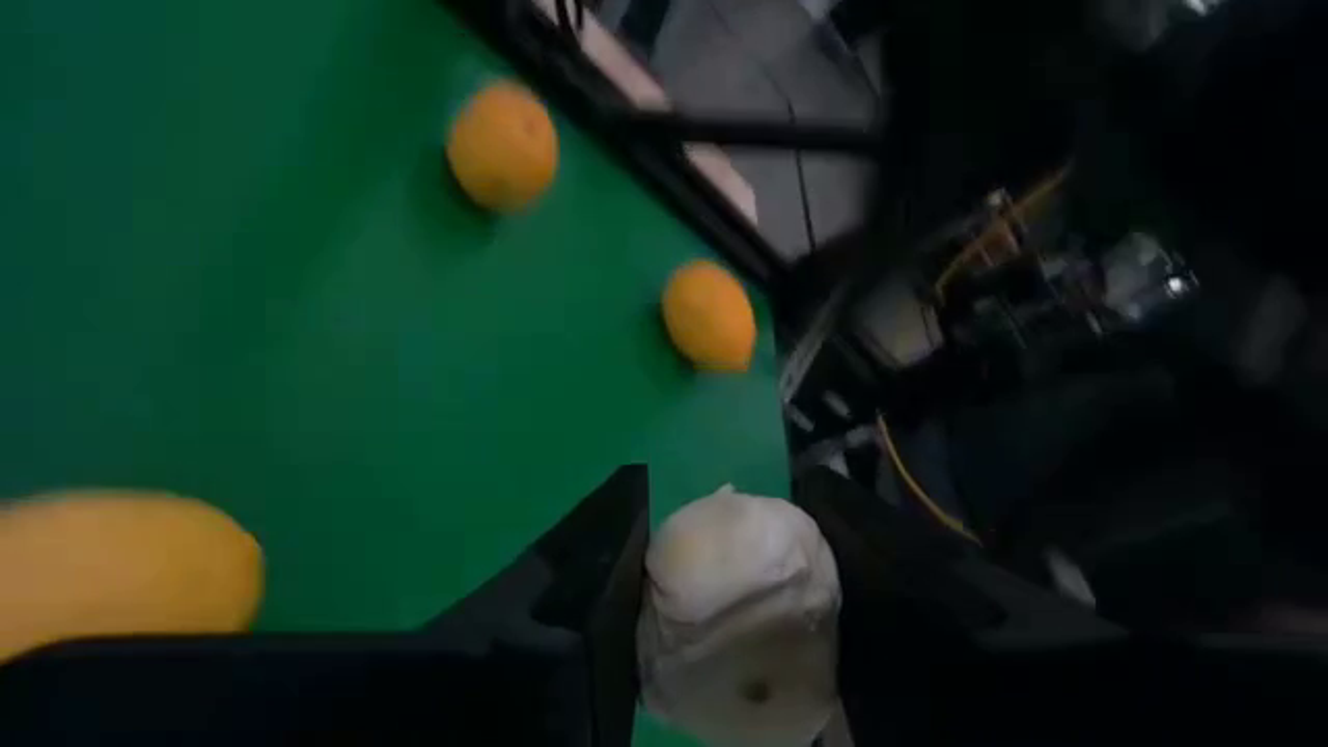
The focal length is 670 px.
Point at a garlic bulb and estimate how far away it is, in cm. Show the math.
Position in the image: (739, 611)
Edge pixels: (643, 613), (838, 620)
Apparent size = sqrt((838 - 643)**2 + (620 - 613)**2) = 195 px
True size ~ 2.5 cm
Distance from the camera = focal length * true size / apparent size = 670 * 2.5 / 195 = 8.6 cm
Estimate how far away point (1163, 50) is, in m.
0.13
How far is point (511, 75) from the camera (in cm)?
46.4
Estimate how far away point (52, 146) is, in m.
0.23
